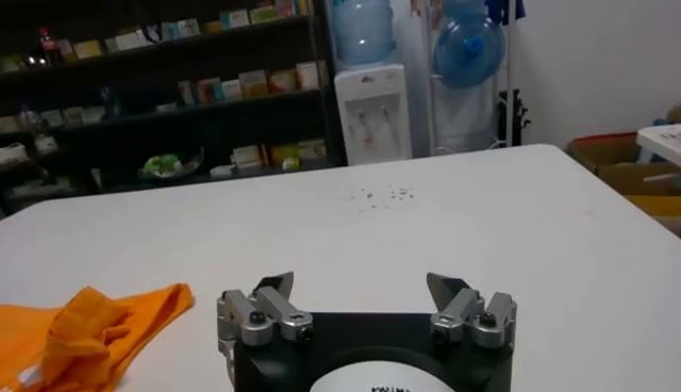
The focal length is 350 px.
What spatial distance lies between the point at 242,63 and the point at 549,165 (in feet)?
5.55

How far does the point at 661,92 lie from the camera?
5.525ft

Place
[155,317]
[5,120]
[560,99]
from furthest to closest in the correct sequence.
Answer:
[5,120] → [560,99] → [155,317]

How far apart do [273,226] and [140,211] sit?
343 millimetres

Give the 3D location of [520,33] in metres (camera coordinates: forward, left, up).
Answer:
(1.645, -0.829, 0.781)

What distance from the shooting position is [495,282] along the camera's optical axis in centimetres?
35.5

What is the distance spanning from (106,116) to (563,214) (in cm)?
220.3

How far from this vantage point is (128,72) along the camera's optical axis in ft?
6.38

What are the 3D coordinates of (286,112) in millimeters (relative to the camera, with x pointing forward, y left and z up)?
(1919, 315, 475)

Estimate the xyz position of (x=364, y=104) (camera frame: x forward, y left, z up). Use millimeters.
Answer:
(1505, -85, 404)

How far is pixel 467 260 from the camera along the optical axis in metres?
0.40

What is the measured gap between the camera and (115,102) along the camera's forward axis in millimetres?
1850

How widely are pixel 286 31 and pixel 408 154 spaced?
87.8 centimetres

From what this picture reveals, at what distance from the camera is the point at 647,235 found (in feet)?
1.24

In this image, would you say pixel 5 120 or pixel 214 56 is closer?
pixel 214 56

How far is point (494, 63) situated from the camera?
1333mm

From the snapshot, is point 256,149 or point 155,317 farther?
point 256,149

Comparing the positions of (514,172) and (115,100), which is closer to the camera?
(514,172)

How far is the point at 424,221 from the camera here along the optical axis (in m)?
0.49

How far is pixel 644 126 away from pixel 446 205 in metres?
1.88

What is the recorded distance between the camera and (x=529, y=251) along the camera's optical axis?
389 mm

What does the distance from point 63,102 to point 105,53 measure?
1.760 ft

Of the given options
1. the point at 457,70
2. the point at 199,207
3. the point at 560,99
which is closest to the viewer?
the point at 199,207
